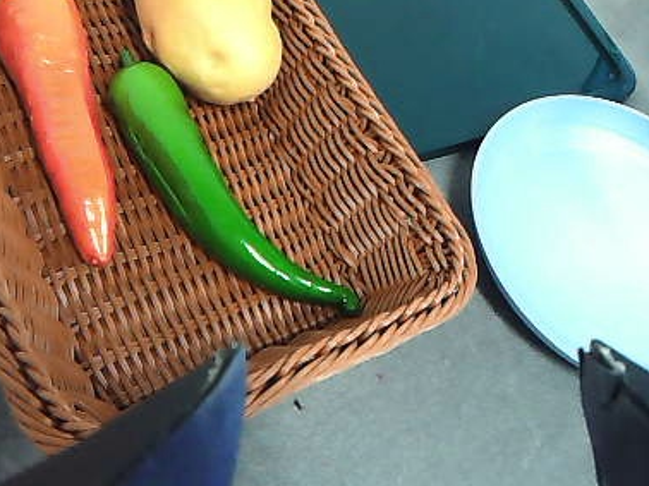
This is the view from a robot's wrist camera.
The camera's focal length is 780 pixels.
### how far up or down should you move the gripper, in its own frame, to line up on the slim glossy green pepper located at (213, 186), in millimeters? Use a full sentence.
For the arm to point straight at the slim glossy green pepper located at (213, 186), its up/down shift in the gripper's own frame is 41 millimeters down.

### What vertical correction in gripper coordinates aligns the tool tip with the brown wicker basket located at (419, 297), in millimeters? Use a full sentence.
The up/down move of the end effector in its own frame that lines it up with the brown wicker basket located at (419, 297) is 84 millimeters down.

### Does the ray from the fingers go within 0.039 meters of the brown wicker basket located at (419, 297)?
no

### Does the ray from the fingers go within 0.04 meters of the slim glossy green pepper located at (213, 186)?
no

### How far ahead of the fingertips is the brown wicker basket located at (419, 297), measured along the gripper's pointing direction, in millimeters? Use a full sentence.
The along-axis distance from the fingertips to the brown wicker basket located at (419, 297) works out to 193 millimeters.

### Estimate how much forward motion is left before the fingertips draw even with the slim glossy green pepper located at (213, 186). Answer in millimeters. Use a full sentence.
Depth-wise, along the approach, the slim glossy green pepper located at (213, 186) lies in front of the fingers by 220 millimeters.

